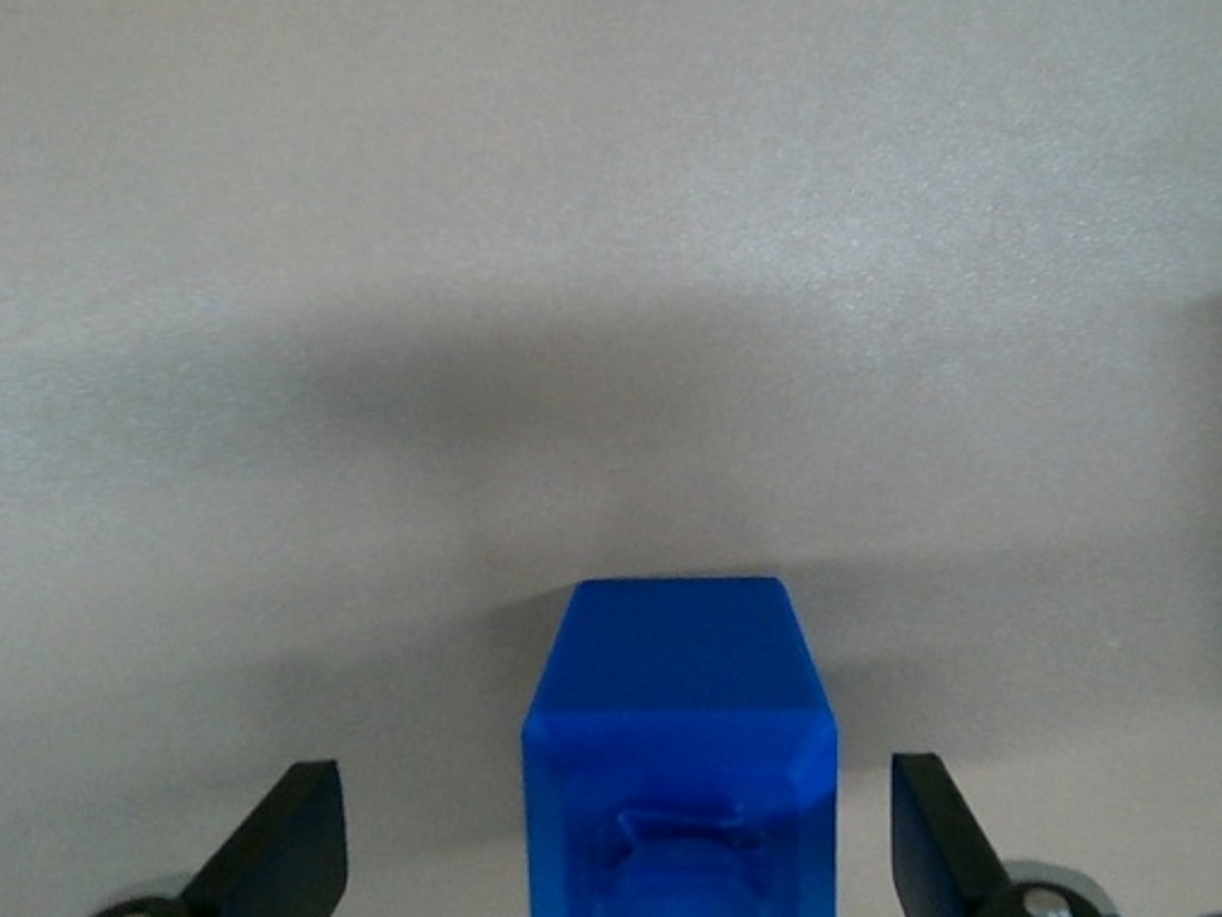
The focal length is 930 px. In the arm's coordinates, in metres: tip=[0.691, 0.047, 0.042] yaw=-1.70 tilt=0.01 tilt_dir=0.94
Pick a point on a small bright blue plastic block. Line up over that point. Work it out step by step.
Small bright blue plastic block: at (681, 737)
Spot straight below the gripper: (626, 750)
Offset right in the image ≈ 0.010 m
Offset up in the image ≈ 0.010 m
Image right, in the arm's axes = (cos(yaw), sin(yaw)) = (cos(-1.70), sin(-1.70)) = (-0.129, -0.992)
Image up, in the arm's axes = (-sin(yaw), cos(yaw)) = (0.992, -0.129)
Move = offset right * image right + offset up * image up = 0.010 * (-0.129, -0.992) + 0.010 * (0.992, -0.129) = (0.009, -0.011) m
New position = tip + move = (0.691, 0.047) + (0.009, -0.011) = (0.700, 0.036) m
Distance to move = sqrt(0.009^2 + (-0.011)^2) = 0.014 m
Lined up already (within 0.02 m)? 0.014 < 0.02, so yes
